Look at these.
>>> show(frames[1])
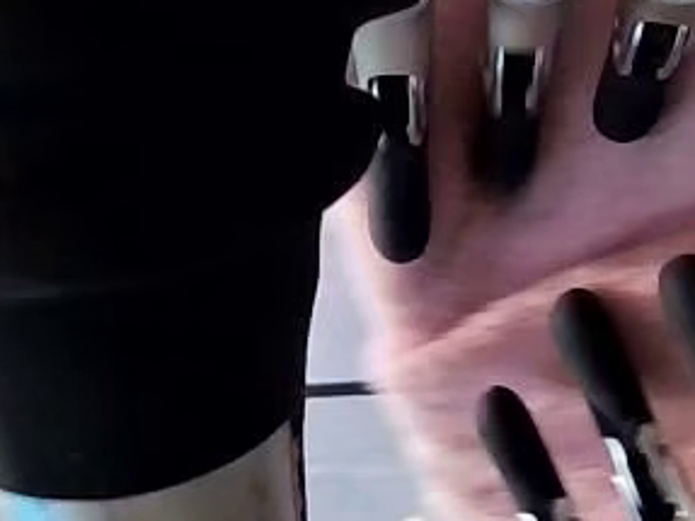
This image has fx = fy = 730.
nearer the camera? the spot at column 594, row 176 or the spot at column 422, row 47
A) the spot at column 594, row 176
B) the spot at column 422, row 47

B

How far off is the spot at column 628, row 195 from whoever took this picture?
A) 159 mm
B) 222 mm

A

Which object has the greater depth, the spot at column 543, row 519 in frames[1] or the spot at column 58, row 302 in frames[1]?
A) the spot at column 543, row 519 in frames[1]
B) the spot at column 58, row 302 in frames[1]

A

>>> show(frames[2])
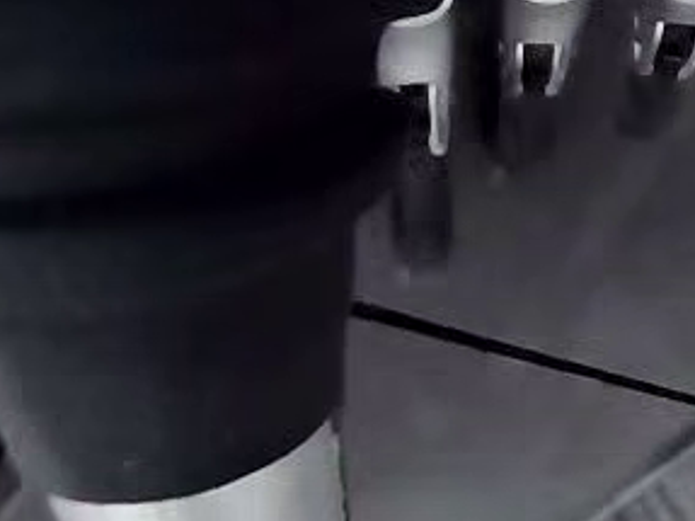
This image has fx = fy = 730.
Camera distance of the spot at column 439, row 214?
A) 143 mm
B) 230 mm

A

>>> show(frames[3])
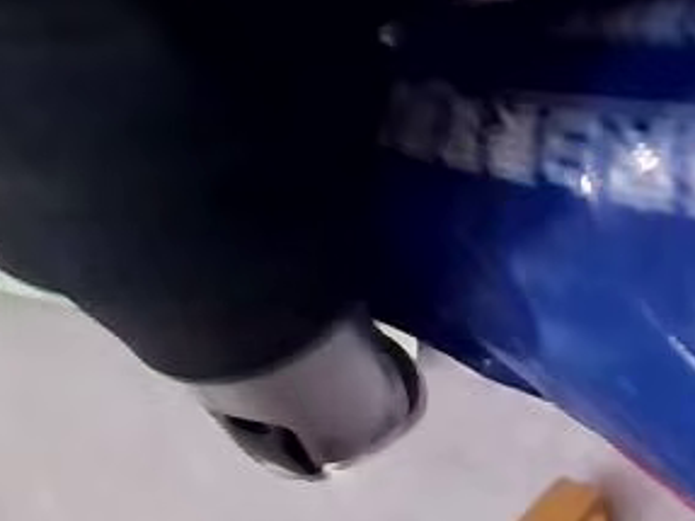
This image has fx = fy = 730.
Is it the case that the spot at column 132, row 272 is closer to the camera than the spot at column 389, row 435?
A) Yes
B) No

A

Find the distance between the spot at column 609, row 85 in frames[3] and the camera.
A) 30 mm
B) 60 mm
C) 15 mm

B

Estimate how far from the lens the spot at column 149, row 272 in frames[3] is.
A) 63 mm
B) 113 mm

A

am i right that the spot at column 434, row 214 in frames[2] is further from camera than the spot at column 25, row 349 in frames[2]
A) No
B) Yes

B

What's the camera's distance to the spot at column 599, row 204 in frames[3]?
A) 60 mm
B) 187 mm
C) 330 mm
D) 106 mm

A

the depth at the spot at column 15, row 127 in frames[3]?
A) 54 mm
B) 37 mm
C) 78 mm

A

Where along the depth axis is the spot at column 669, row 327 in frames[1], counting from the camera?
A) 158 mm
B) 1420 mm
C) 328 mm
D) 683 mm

A

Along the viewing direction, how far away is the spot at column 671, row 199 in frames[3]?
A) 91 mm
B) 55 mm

B

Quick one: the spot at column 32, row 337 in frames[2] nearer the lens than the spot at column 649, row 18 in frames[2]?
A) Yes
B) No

A

